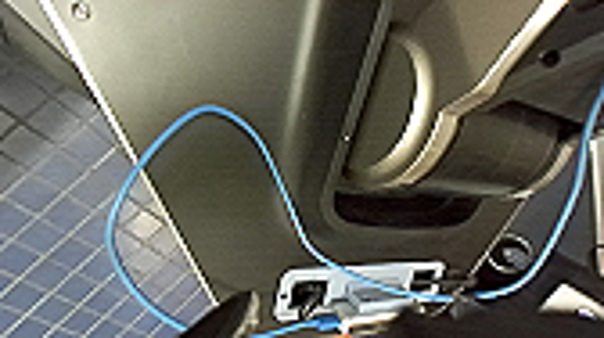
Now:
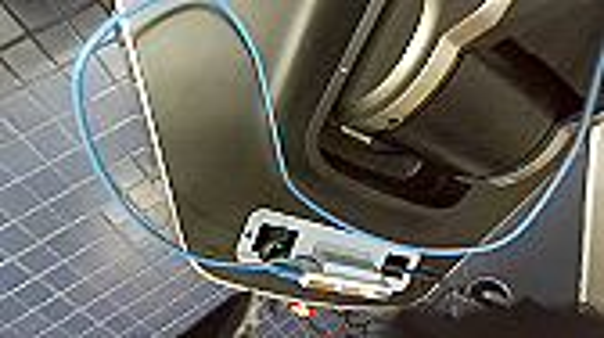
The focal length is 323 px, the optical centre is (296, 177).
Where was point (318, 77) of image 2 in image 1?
[321, 147]
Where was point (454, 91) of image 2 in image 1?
[460, 151]
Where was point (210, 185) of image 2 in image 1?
[239, 265]
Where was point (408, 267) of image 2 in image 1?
[434, 278]
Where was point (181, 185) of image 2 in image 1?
[212, 272]
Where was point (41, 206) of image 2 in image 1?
[71, 275]
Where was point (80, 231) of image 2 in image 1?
[113, 288]
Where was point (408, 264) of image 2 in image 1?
[434, 274]
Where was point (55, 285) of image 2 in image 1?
out of view
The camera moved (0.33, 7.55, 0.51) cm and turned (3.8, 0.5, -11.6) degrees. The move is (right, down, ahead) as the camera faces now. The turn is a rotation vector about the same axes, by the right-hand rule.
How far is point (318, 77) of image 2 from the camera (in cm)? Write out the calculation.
Same point in image 1: (321, 147)
Lens distortion: small
With the camera's turn undone = (321, 147) rotated by (-3.8, -0.5, 11.6) degrees = (321, 174)
Parallax in y = 174 - 77 = 97 px
Pixels from centre = 174 - 177 = -3 px
Depth = (focal length × move down - pixels from centre × move ahead) / parallax = (323 × 7.55 - (-3) × 0.51) / 97 = (2438.65 - (-1.53)) / 97 = 2440.18 / 97 = 25.2 cm
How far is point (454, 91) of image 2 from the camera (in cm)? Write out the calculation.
Same point in image 1: (460, 151)
Lens distortion: small
With the camera's turn undone = (460, 151) rotated by (-3.8, -0.5, 11.6) degrees = (456, 205)
Parallax in y = 205 - 91 = 114 px
Pixels from centre = 205 - 177 = 28 px
Depth = (focal length × move down - pixels from centre × move ahead) / parallax = (323 × 7.55 - 28 × 0.51) / 114 = (2438.65 - 14.28) / 114 = 2424.37 / 114 = 21.3 cm
